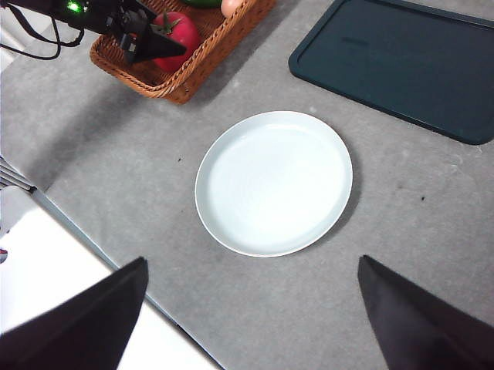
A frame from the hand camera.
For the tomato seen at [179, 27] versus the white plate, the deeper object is the tomato.
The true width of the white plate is 7.3 inches.
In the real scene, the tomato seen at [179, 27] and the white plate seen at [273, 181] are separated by 9.9 inches, point to point.
